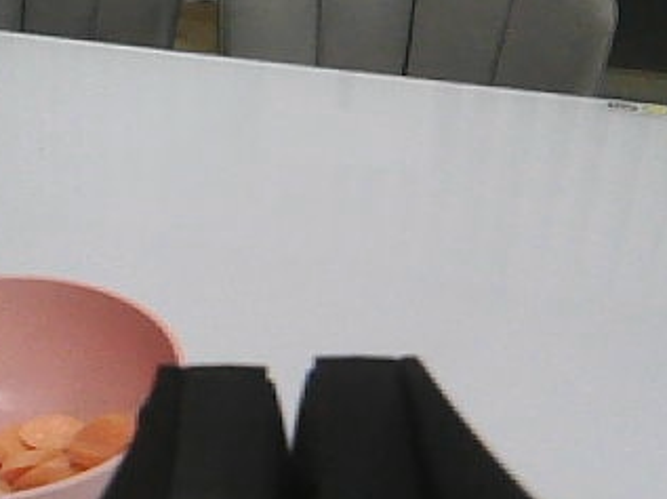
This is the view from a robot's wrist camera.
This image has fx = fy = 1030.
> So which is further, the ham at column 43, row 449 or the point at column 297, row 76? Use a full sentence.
Between the ham at column 43, row 449 and the point at column 297, row 76, the more distant from the lens is the point at column 297, row 76.
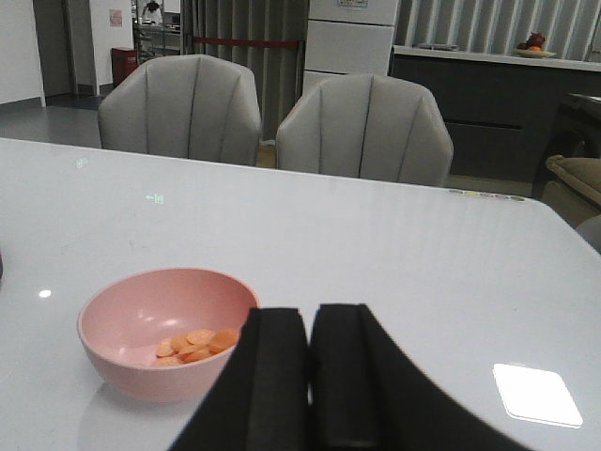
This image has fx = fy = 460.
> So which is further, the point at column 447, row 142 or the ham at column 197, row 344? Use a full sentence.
Between the point at column 447, row 142 and the ham at column 197, row 344, the more distant from the lens is the point at column 447, row 142.
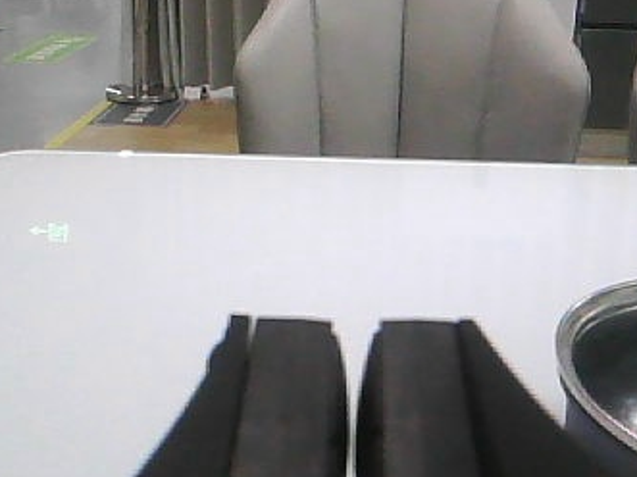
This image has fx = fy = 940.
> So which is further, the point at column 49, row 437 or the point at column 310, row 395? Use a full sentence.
Between the point at column 49, row 437 and the point at column 310, row 395, the more distant from the lens is the point at column 49, row 437.
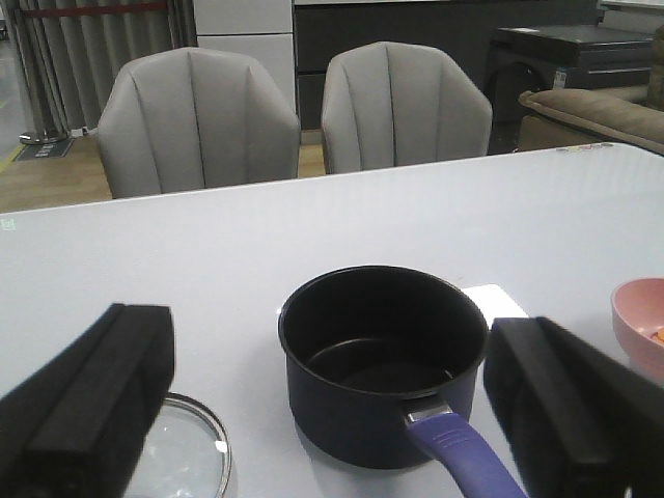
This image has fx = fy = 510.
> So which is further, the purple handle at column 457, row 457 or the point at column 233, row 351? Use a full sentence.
Between the purple handle at column 457, row 457 and the point at column 233, row 351, the more distant from the lens is the point at column 233, row 351.
